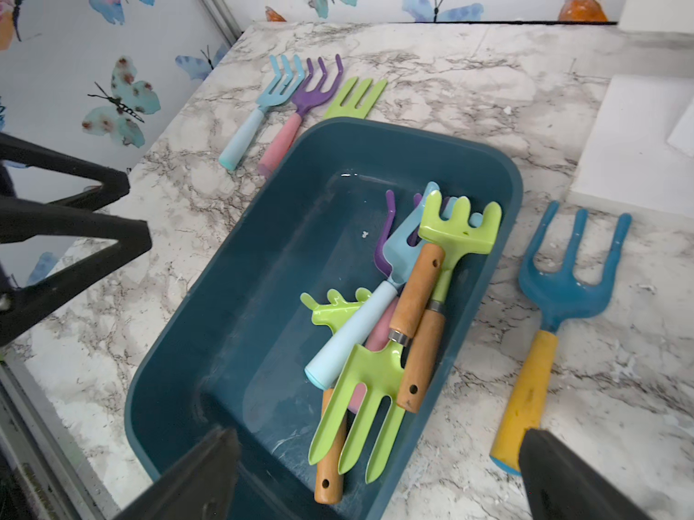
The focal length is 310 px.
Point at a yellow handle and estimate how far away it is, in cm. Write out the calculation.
Location: (523, 412)
Edges: (502, 468), (554, 334)
Span in the image = sqrt((554 - 502)**2 + (468 - 334)**2) = 144 px
Physical span ~ 10.1 cm
Depth = focal length * physical span / span in the image = 310 * 10.1 / 144 = 21.7 cm
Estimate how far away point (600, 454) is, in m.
0.22
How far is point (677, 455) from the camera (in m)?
0.21
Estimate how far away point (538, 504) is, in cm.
8.6
